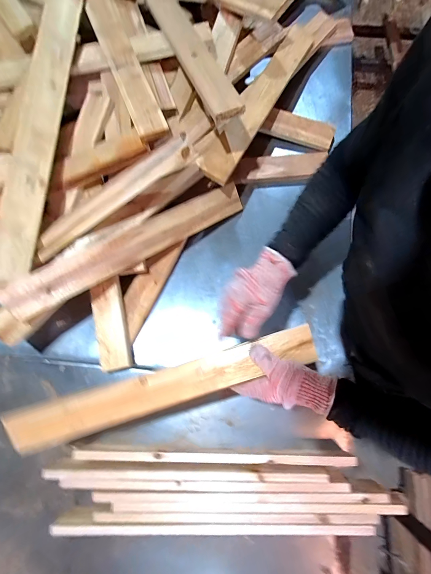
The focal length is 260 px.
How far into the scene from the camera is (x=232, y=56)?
69.7 cm

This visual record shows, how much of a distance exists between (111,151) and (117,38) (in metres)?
0.290

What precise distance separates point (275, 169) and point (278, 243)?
1.063 ft

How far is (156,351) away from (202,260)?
0.734 ft

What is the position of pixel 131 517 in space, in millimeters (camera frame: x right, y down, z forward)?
(-141, 400, 423)

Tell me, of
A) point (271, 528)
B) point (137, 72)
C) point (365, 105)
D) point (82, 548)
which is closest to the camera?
point (271, 528)

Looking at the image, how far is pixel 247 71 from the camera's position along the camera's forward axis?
703 mm

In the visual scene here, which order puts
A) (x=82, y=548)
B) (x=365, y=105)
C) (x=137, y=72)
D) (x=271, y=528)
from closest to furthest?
(x=271, y=528)
(x=82, y=548)
(x=137, y=72)
(x=365, y=105)

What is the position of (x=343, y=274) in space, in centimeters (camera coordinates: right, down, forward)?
(28.8, -2.2, 56.4)

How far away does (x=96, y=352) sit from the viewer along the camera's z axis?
22.81 inches

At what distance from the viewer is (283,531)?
383 millimetres

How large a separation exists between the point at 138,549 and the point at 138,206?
0.657 metres

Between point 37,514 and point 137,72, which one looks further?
point 137,72

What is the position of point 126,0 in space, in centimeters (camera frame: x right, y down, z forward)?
(-20.0, -67.3, 75.6)

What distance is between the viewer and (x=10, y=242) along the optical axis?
52.6cm

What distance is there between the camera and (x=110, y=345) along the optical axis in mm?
550

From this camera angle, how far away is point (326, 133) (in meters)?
0.663

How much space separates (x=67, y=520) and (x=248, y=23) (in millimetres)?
1179

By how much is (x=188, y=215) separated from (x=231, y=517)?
0.571m

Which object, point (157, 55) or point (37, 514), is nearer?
point (37, 514)

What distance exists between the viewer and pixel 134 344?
0.563 meters

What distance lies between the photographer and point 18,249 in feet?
1.763

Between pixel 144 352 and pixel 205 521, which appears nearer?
pixel 205 521
